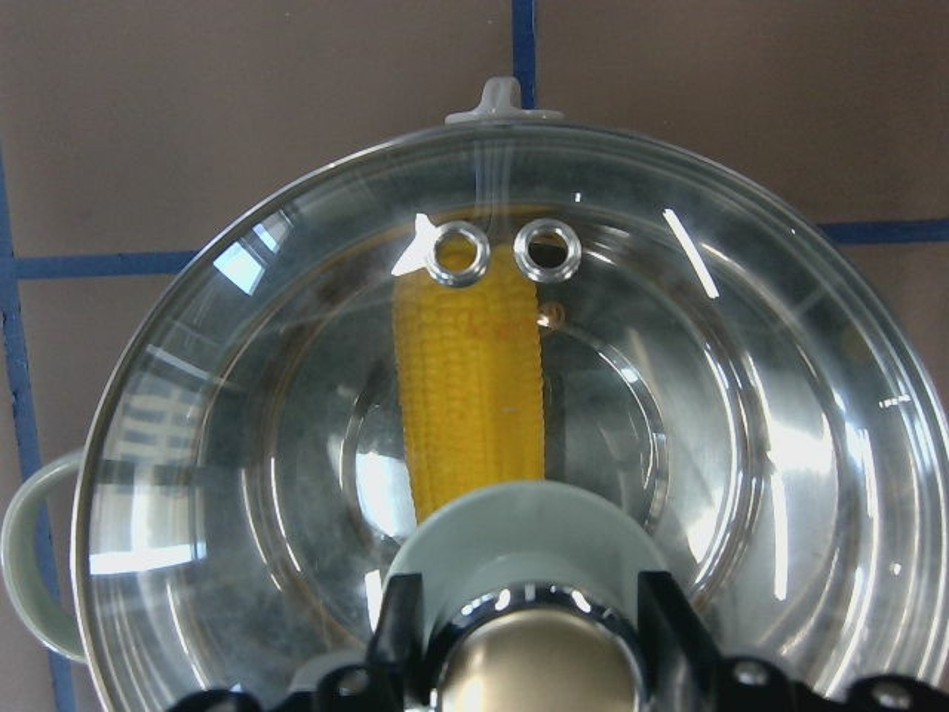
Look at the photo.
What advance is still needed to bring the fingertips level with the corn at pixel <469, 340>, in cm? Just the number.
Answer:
6.5
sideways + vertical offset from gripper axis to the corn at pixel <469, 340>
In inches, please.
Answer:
left: 0.6, up: 2.3
